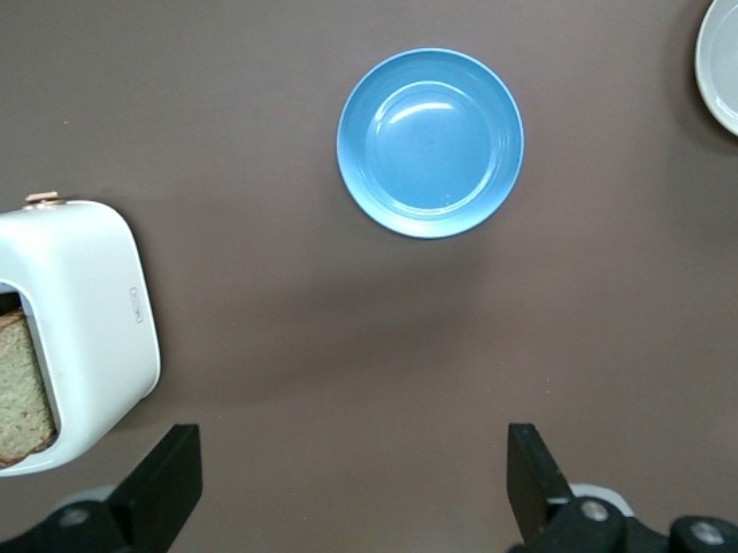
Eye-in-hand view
1. how far do the fingers have to go forward to get to the bread slice at (4,422)
22.1 centimetres.
2. The white toaster at (58,258): how far above or below the gripper axis, as the wrist camera sees it?
2.0 centimetres up.
3. The blue plate at (431,140) closer than 60 centimetres to the fingertips?
Yep.
4. Question for the scene: gripper goes 40 centimetres ahead in its facing direction — is the white toaster at (58,258) still beyond it?
Nope.
5. The bread slice at (4,422) sideways from the fingers: how far?
28.4 centimetres left.
